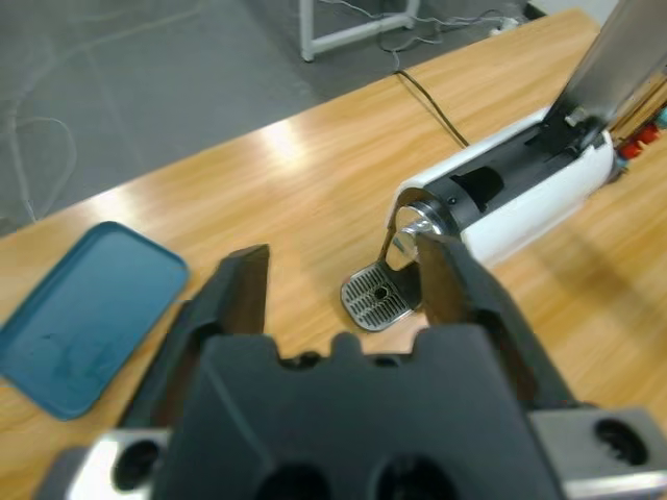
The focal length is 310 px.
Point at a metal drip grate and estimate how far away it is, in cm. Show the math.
Location: (373, 302)
Edges: (354, 274), (389, 325)
Size in pixels = √((389 - 354)² + (325 - 274)²) = 62 px
Physical size ≈ 8.2 cm
Distance = focal length × physical size / size in pixels = 310 × 8.2 / 62 = 41.0 cm
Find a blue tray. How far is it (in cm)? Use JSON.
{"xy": [75, 330], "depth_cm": 39.8}
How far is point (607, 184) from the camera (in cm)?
53.8
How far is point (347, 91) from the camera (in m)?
1.678
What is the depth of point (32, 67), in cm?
166.7
